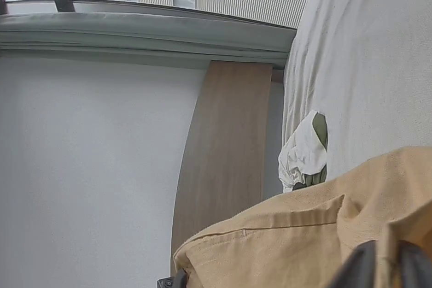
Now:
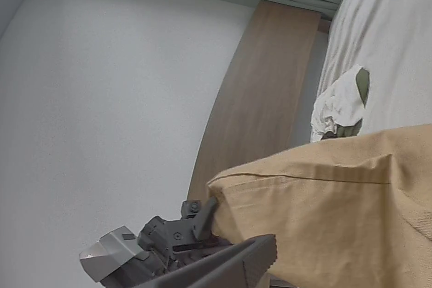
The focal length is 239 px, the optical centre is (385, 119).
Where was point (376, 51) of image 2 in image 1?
[327, 93]
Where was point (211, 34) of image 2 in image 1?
[166, 103]
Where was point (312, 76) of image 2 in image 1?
[274, 128]
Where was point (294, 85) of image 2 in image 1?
[257, 140]
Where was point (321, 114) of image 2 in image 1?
[287, 166]
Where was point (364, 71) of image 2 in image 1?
[320, 115]
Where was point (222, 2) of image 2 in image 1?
[173, 68]
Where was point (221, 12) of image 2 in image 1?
[173, 78]
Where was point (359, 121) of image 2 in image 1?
[324, 167]
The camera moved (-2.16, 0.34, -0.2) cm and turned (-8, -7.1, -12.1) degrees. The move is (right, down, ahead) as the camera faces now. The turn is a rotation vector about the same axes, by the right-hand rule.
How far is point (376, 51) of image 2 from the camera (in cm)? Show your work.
Match in image 1: (327, 93)
Lens distortion: small
Corrected for the turn = (327, 93) rotated by (8, 7.1, 12.1) degrees = (367, 51)
Parallax in x = 367 − 376 = -9 px, too small to triangulate
Estimated depth ≈ 53.6 cm
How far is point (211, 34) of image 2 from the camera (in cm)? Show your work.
Match in image 1: (166, 103)
Lens distortion: too large to triangulate
Estimated depth ≈ 111.5 cm
